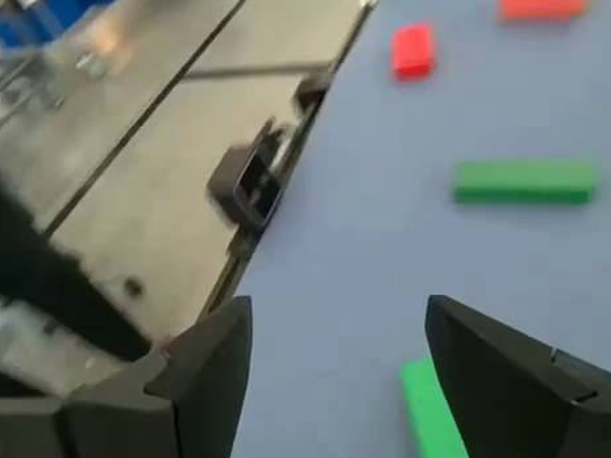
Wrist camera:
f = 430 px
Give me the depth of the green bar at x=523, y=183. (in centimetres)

25.2 cm

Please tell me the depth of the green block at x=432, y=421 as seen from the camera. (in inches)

7.4 in

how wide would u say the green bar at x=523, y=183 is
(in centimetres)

2.7 cm

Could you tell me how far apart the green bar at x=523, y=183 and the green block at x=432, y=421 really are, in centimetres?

15.1 cm

